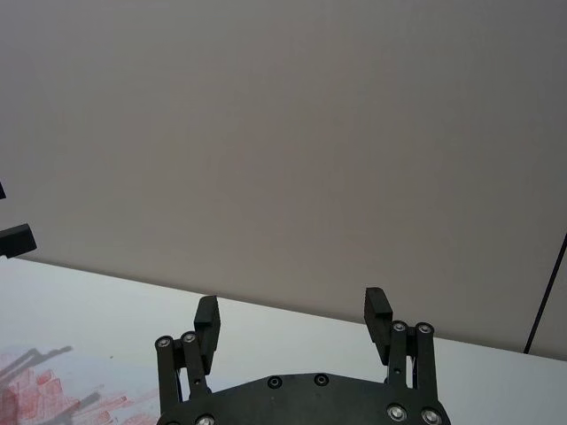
From where the picture was taken, pixel (245, 30) is about 34.0 centimeters away.
The distance of pixel (539, 114) from pixel (48, 325) is about 56.9 centimeters.
The camera depth at pixel (48, 325) is 42.1 centimeters.
Between pixel (345, 307) and pixel (539, 114), the one more in the foreground is pixel (539, 114).
From the camera's viewpoint, the farther of pixel (25, 217) and pixel (380, 151) is pixel (25, 217).
Going straight from pixel (380, 151) to pixel (345, 307) covers 20.5 centimeters.
